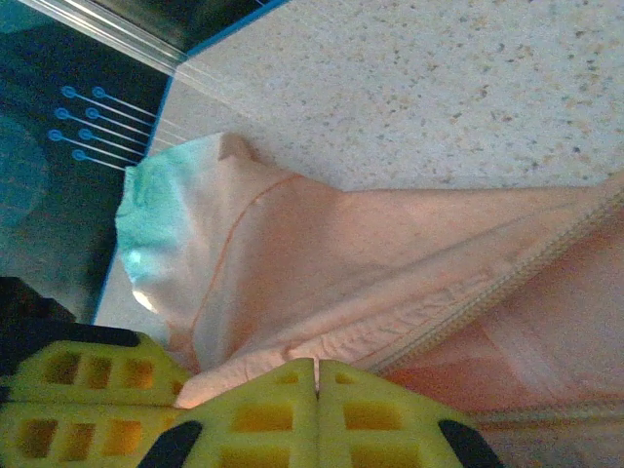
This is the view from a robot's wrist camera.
Along the viewing direction, how far away is the zipper tape near (506, 282)?
1: 11.1 centimeters
2: 2.6 centimeters
3: 4.2 centimeters
4: 6.9 centimeters
1

How far is the table near (439, 88) from where the picture was taken?
1: 32.7 centimeters
2: 18.1 centimeters
3: 10.0 centimeters
4: 59.3 centimeters
2

Please report the distance between the lens and the spot at pixel (157, 265).
1: 38.8 centimeters
2: 26.7 centimeters
1

What is the true 3D distance from the table near (439, 88) to the zipper tape near (506, 282)?
1: 10.9 centimeters
2: 7.7 centimeters
1

Give me the direct distance from the spot at pixel (120, 214) to the spot at pixel (520, 190).
1: 7.6 centimeters
2: 29.6 centimeters
3: 15.0 centimeters
4: 58.7 centimeters
4

Can you tell me which is farther away, the spot at pixel (596, 414) or the spot at pixel (520, 190)?
1: the spot at pixel (520, 190)
2: the spot at pixel (596, 414)
1

How far off is the spot at pixel (583, 427) from whoever took this picture?
1: 5.9 centimeters
2: 10.2 centimeters
3: 17.6 centimeters
2

